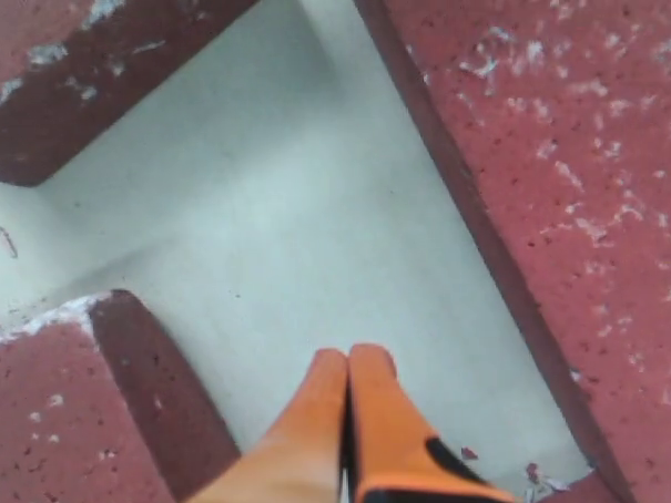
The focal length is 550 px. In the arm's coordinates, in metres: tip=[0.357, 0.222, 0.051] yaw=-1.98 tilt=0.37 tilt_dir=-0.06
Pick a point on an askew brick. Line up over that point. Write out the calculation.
Askew brick: at (560, 113)
Going straight down, the gripper lands at: (374, 334)
Offset right in the image ≈ 0.050 m
Offset up in the image ≈ 0.066 m
Image right, in the arm's axes = (cos(yaw), sin(yaw)) = (cos(-1.98), sin(-1.98)) = (-0.398, -0.917)
Image up, in the arm's axes = (-sin(yaw), cos(yaw)) = (0.917, -0.398)
Move = offset right · image right + offset up · image up = 0.050 · (-0.398, -0.917) + 0.066 · (0.917, -0.398) = (0.041, -0.072) m
Target = tip + move = (0.357, 0.222) + (0.041, -0.072) = (0.398, 0.150) m
Length of the move = √(0.041² + (-0.072)²) = 0.083 m
Lined up already (within 0.02 m)? 0.083 ≥ 0.02, so no
